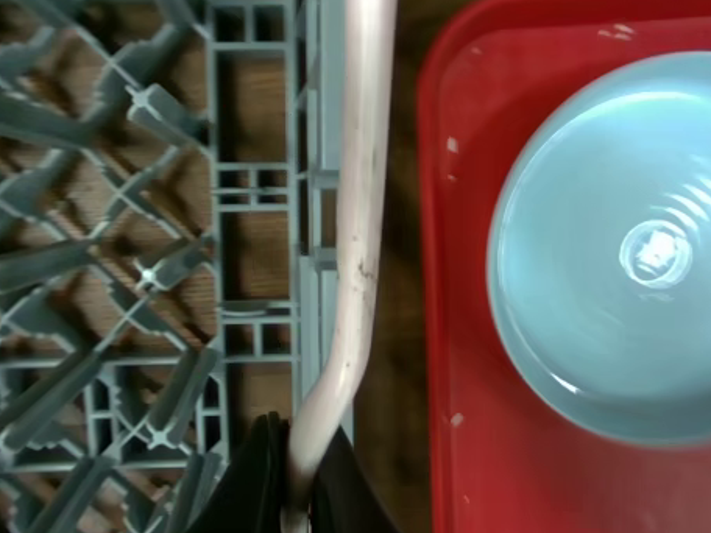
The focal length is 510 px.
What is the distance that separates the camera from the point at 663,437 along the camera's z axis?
27.6 cm

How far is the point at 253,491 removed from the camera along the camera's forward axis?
64 mm

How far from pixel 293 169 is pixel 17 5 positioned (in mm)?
144

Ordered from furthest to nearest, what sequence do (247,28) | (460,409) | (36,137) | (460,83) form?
(460,409) → (460,83) → (247,28) → (36,137)

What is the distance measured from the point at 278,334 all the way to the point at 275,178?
0.07 m

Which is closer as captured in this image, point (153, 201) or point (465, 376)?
point (153, 201)

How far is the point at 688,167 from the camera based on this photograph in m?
0.27

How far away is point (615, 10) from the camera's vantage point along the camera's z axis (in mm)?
247

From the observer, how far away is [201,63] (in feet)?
0.74

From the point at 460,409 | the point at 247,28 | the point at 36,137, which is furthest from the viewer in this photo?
the point at 460,409

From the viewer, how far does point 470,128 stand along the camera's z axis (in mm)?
251

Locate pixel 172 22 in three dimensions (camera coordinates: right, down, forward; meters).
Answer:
(-0.079, -0.105, 0.208)

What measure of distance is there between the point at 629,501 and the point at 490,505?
79 millimetres

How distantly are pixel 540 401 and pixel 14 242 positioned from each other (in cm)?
27.6

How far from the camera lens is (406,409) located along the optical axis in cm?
26.7

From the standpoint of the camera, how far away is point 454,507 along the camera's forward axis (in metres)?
0.28

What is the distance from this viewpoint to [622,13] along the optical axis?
9.80 inches

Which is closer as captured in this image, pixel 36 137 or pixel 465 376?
pixel 36 137

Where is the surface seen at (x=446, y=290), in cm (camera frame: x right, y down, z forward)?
(4.5, 1.2, 26.1)

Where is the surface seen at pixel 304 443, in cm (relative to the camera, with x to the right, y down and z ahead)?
(-0.8, 2.6, 7.4)

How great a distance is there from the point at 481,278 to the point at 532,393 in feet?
0.23

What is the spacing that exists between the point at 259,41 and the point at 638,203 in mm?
203

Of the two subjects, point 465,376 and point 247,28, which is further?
point 465,376
